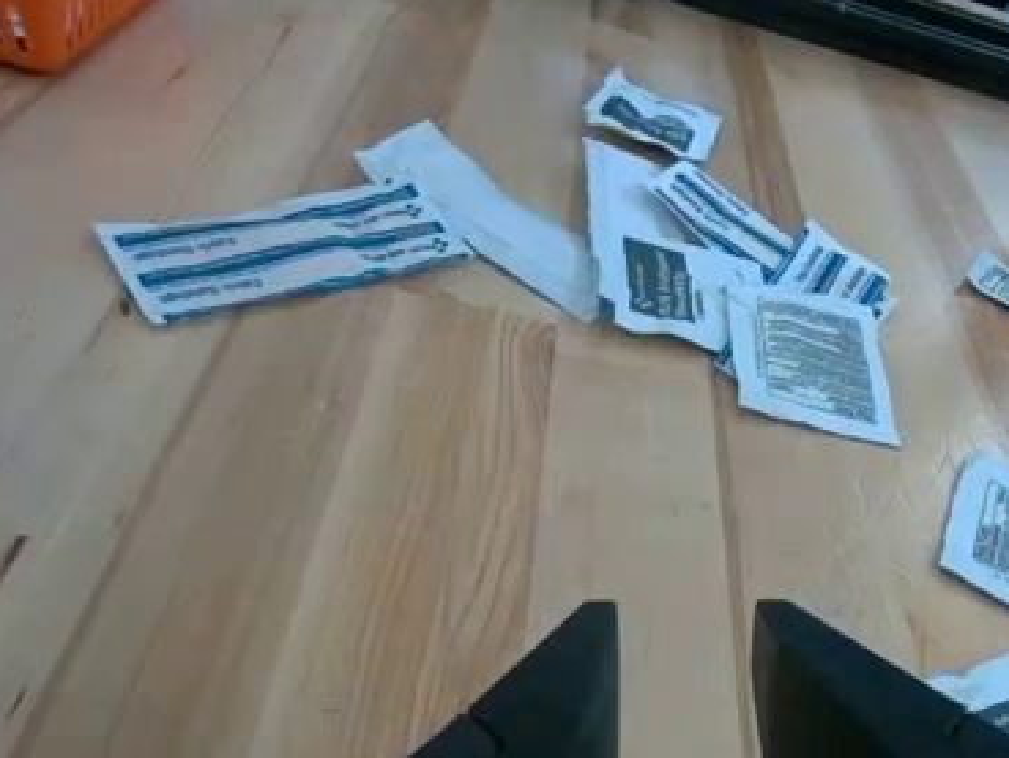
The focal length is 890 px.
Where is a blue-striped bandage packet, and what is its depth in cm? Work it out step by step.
Position in the image: (340, 239)
Endpoints: (122, 276), (447, 229)
Apparent span = sqrt((447 - 122)**2 + (276 - 229)**2) = 328 px
Real span ~ 8.6 cm
Depth = focal length * real span / apparent span = 890 * 8.6 / 328 = 23.3 cm
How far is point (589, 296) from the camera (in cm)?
25.3
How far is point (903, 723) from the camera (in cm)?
7.3
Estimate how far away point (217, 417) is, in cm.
19.0
